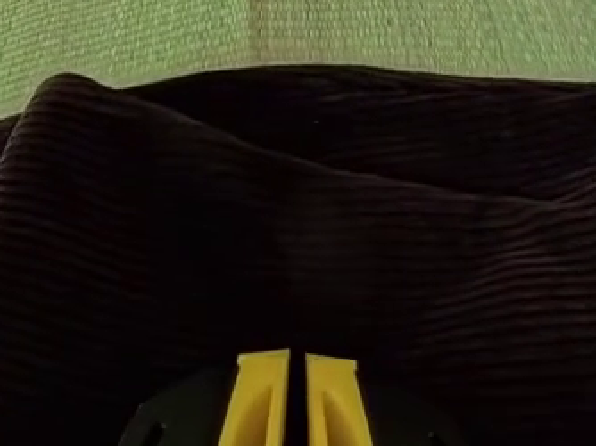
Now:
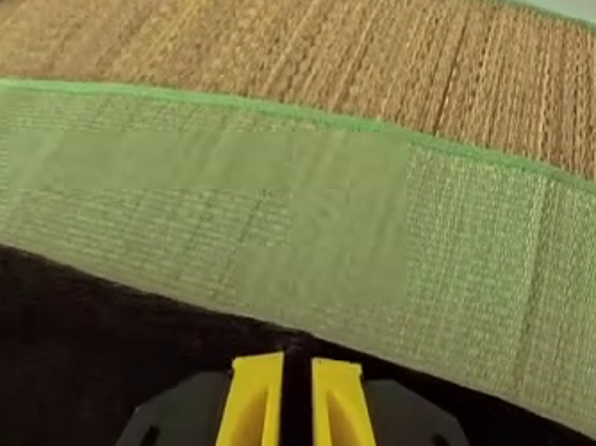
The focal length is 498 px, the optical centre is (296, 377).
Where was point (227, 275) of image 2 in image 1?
out of view
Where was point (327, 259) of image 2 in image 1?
[19, 45]
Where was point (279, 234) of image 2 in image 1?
out of view
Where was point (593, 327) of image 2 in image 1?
out of view
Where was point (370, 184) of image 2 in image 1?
out of view
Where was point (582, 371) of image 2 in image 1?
[348, 14]
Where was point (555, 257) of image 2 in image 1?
out of view
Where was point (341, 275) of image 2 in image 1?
[35, 51]
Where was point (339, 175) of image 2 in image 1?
out of view
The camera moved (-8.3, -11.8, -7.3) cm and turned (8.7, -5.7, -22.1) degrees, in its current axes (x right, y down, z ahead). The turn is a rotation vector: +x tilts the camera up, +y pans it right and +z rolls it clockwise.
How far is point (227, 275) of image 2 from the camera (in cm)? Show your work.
Match in image 1: out of view, so can't triangulate
Estimated depth ≈ 35.1 cm
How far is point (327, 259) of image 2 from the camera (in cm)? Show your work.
Match in image 1: (19, 45)
Lens distortion: too large to triangulate
Estimated depth ≈ 34.7 cm
